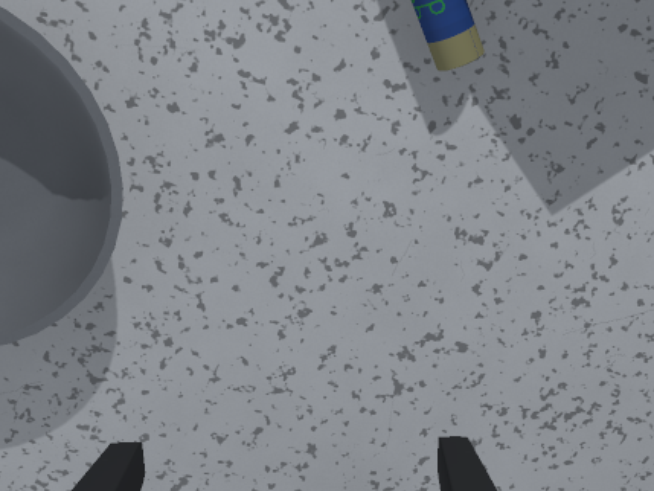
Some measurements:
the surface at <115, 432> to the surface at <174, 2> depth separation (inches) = 2.2
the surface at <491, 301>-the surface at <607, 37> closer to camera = surface at <607, 37>
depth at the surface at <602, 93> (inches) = 8.7
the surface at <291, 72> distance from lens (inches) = 8.7
